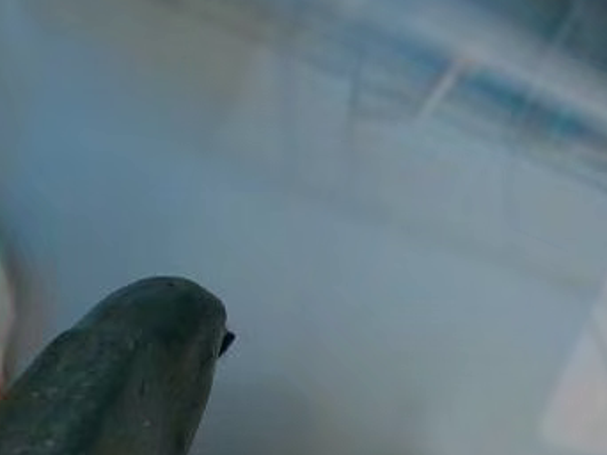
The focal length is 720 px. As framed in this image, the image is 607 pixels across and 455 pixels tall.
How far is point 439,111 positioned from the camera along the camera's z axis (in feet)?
0.819

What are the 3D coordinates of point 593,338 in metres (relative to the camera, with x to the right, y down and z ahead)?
(0.118, 0.045, 0.279)

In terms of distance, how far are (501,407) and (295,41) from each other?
0.162m

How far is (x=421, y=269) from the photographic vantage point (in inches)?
10.28

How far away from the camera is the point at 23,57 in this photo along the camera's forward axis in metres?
0.216

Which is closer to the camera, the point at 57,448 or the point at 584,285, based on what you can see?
the point at 57,448

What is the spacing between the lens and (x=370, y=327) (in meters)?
0.262

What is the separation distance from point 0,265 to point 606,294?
0.218 meters

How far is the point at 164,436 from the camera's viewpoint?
83 millimetres

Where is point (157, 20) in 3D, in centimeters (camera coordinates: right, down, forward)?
(-4.3, -6.1, 22.2)

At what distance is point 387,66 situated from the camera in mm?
242

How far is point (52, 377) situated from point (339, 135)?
7.23 inches

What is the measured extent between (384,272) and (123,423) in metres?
0.194

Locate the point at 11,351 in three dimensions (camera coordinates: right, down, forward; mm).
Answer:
(-89, 38, 233)

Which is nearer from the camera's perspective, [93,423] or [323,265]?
[93,423]

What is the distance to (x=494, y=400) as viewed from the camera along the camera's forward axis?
0.279 meters

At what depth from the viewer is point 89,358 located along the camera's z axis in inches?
2.85

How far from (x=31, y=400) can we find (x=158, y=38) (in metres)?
0.173

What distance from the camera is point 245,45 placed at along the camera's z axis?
23.0cm

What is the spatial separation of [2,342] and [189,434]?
0.137m
